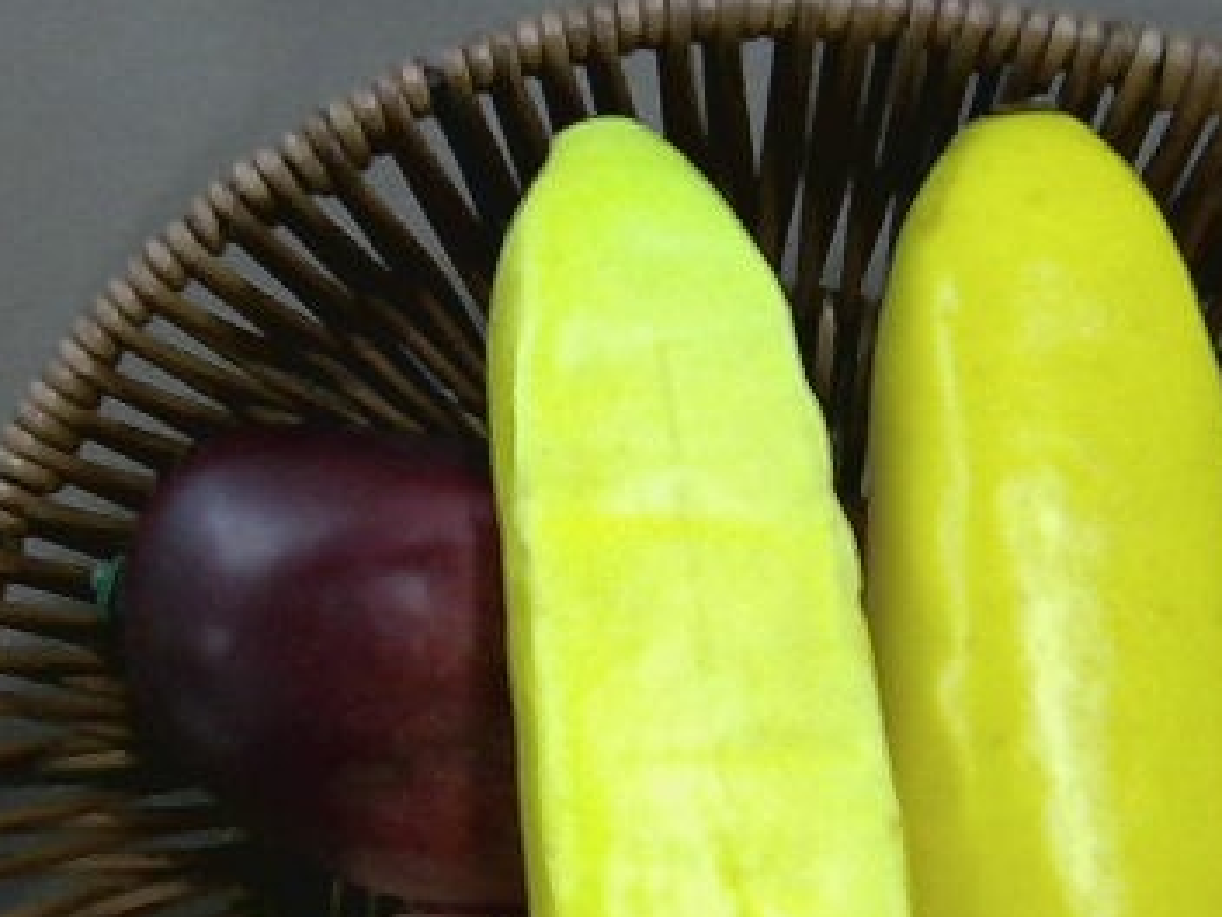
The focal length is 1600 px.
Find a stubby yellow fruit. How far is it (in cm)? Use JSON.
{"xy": [716, 856], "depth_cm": 13.2}
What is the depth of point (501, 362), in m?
0.15
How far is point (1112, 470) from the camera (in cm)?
15.3
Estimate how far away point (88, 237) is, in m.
0.24
